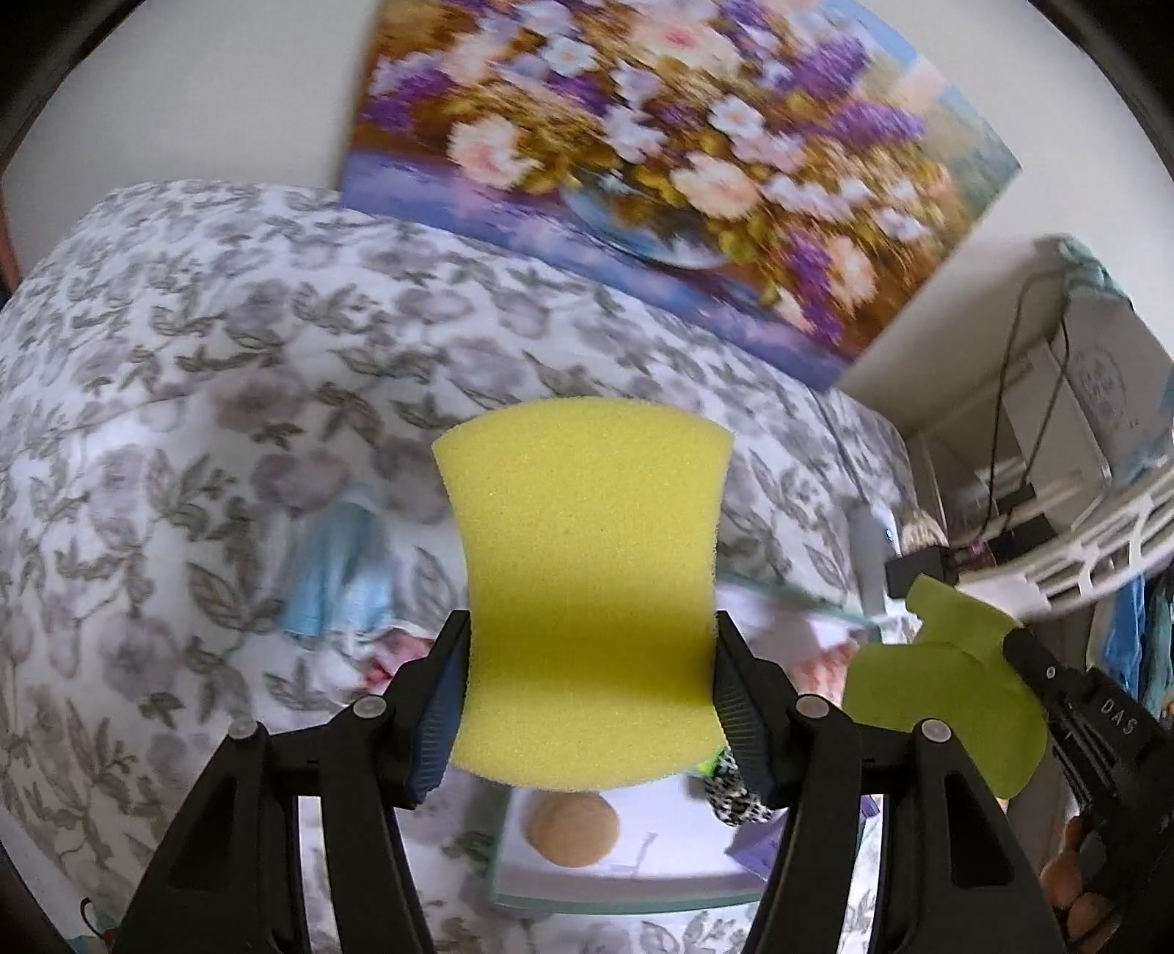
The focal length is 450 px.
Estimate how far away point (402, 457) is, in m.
0.277
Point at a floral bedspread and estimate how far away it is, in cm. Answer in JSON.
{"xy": [218, 356], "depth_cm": 24.9}
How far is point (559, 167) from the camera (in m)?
0.321
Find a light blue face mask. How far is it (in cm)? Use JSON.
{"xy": [340, 574], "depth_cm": 19.5}
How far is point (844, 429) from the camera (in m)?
0.477
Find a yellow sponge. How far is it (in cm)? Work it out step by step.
Location: (588, 505)
Endpoints: (469, 594), (714, 594)
Span in the image = 714 - 469 = 245 px
True span ≈ 5.9 cm
Depth = focal length × true span / span in the image = 450 × 5.9 / 245 = 10.8 cm
